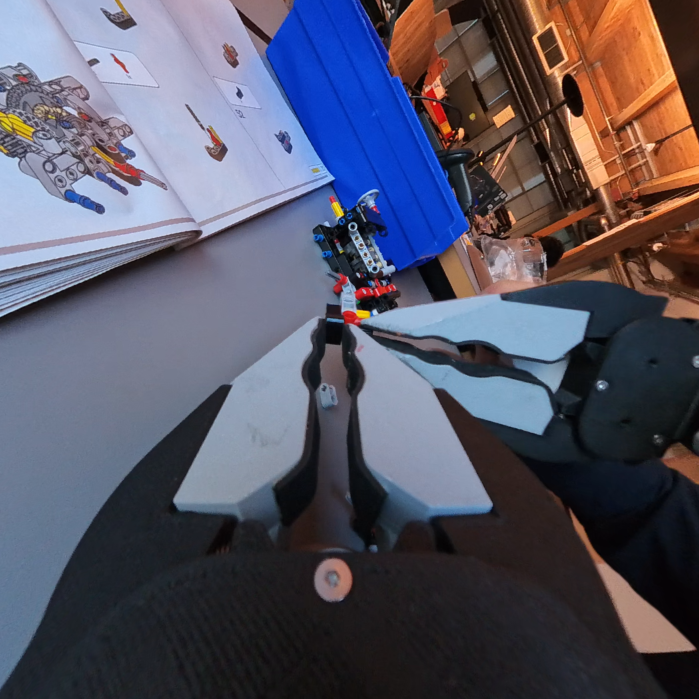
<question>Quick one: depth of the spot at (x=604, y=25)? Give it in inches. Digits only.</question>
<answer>174.7</answer>
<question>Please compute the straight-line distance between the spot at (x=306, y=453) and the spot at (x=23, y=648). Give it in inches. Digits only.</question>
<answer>3.2</answer>
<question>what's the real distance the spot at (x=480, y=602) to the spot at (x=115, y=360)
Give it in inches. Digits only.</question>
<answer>5.0</answer>
